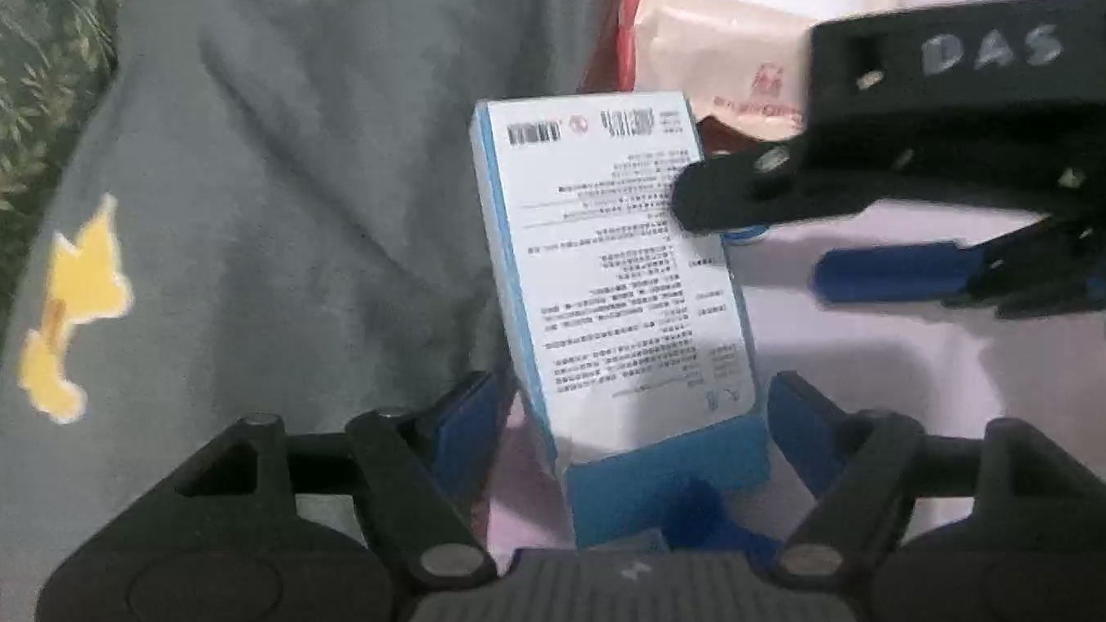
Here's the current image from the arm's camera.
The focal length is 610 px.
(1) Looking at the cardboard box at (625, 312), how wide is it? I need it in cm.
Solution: 6.8 cm
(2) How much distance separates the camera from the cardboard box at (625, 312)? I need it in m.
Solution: 0.169 m
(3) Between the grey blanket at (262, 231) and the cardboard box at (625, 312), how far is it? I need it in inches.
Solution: 4.0 in
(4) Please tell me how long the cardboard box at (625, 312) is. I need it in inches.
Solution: 4.7 in
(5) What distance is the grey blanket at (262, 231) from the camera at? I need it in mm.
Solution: 139 mm
